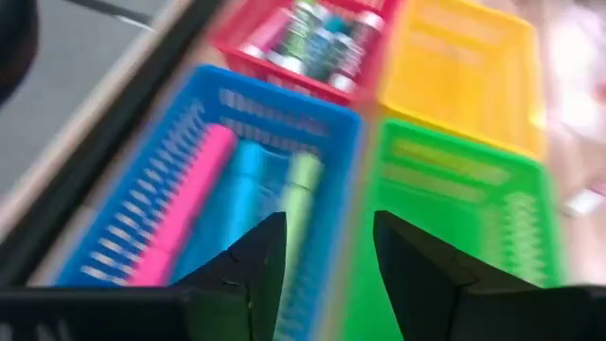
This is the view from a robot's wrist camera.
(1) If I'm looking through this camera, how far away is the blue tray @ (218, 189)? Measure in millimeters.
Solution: About 213 mm
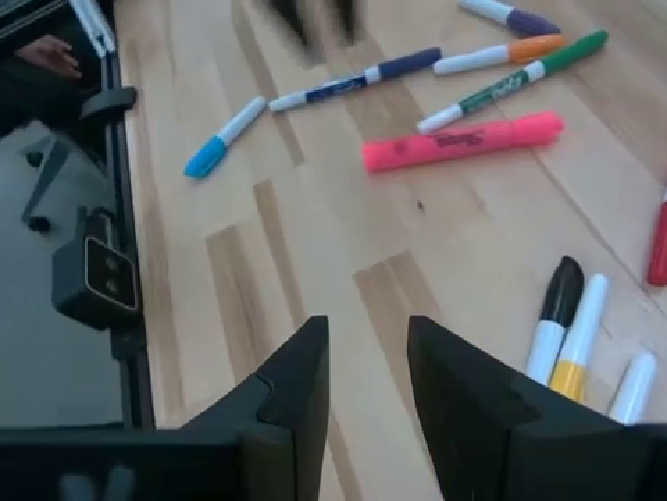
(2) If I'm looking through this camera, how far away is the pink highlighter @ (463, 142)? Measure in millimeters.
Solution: About 282 mm
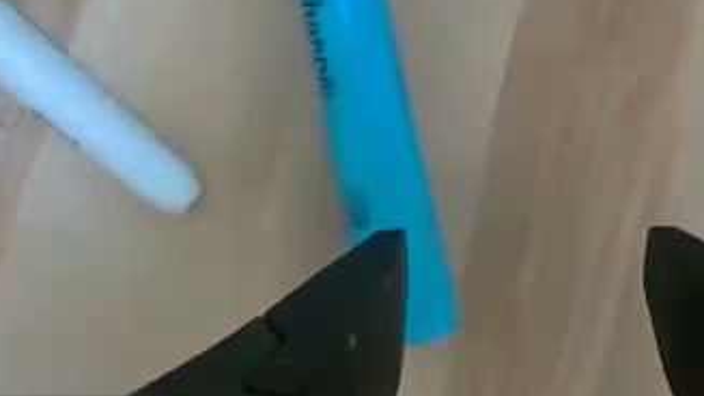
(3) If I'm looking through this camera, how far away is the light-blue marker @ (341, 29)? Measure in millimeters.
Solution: About 135 mm
